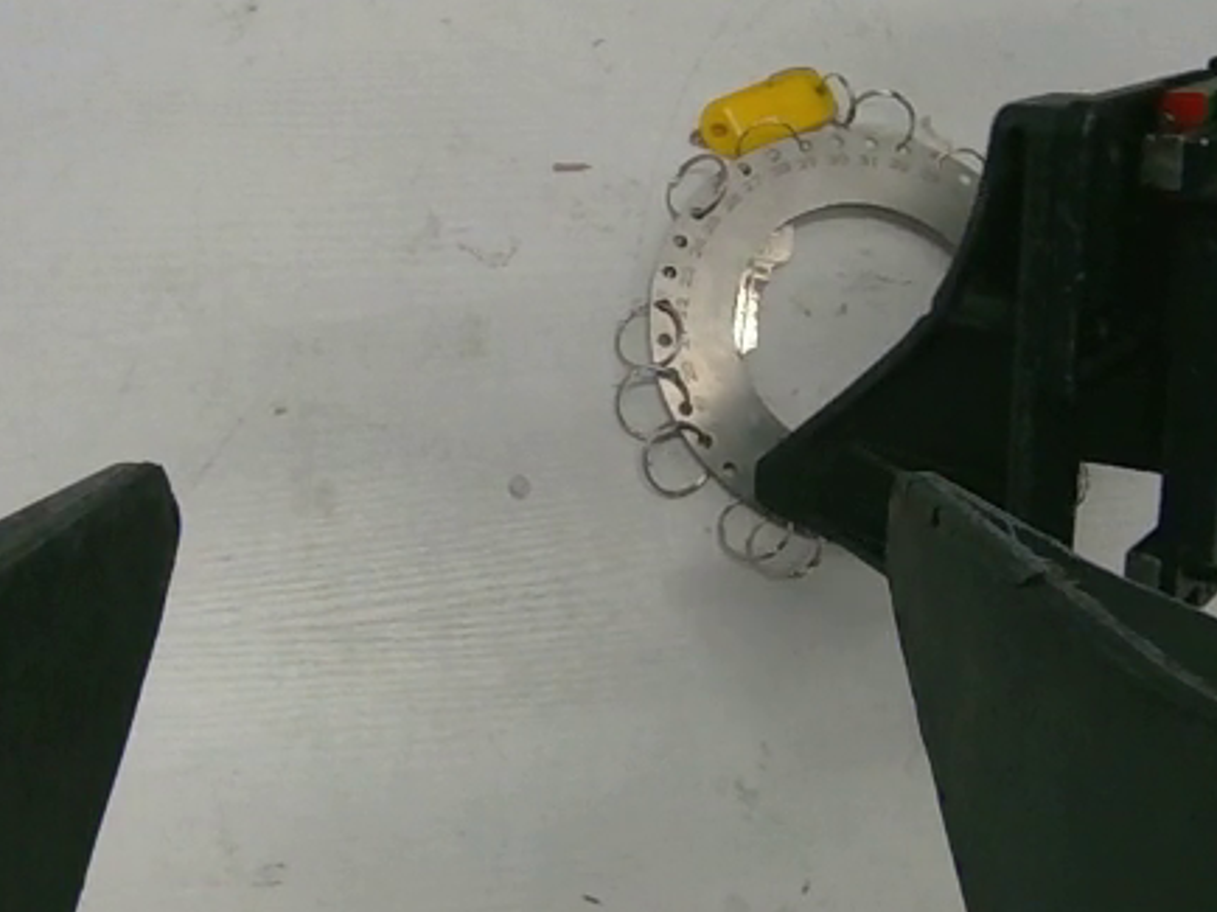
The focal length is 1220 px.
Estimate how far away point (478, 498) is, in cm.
36.5
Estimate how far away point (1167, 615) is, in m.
0.098
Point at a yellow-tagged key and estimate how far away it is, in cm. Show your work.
Pixel: (786, 108)
Opposite edges: (699, 134), (832, 90)
Size in pixels = √((832 - 699)² + (134 - 90)²) = 140 px
Actual size ≈ 4.9 cm
Depth = focal length × actual size / size in pixels = 1220 × 4.9 / 140 = 42.7 cm
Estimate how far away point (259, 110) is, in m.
0.403
